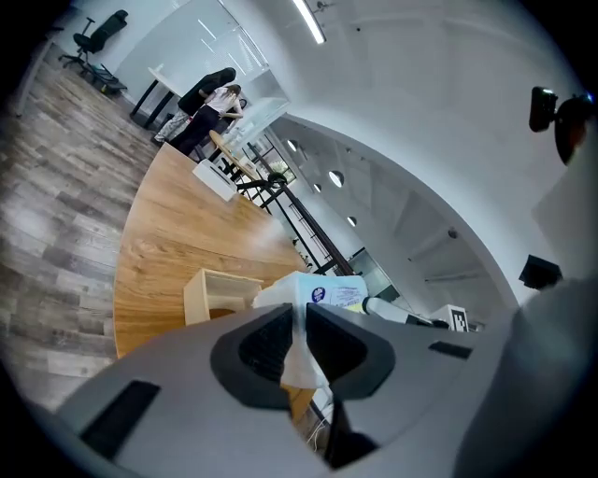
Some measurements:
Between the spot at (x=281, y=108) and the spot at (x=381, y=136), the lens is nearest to the spot at (x=381, y=136).
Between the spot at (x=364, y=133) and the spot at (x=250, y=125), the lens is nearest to the spot at (x=364, y=133).
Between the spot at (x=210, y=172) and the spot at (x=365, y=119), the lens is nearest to the spot at (x=210, y=172).
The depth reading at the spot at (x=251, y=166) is 1.59m.
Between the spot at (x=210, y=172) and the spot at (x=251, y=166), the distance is 1.24m.
